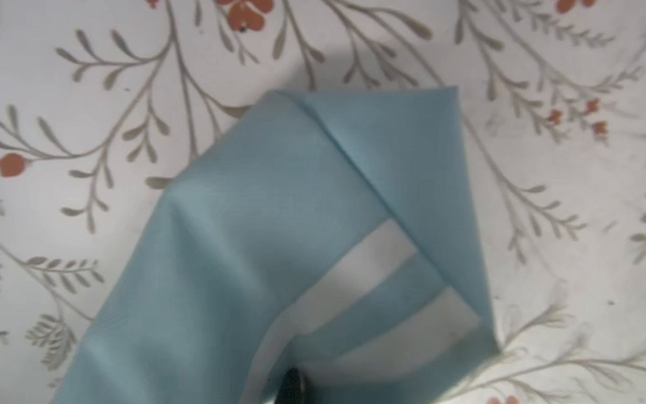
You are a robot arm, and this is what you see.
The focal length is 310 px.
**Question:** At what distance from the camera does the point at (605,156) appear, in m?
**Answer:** Its depth is about 0.093m.

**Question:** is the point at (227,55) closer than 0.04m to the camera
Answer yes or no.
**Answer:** no

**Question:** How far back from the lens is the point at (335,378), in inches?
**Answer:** It's roughly 3.9in from the lens.

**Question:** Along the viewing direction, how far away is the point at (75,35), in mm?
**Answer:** Its depth is about 95mm.

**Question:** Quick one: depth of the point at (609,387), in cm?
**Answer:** 10.6cm from the camera.

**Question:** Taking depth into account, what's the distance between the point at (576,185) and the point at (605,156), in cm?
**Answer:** Roughly 1.1cm in a straight line.

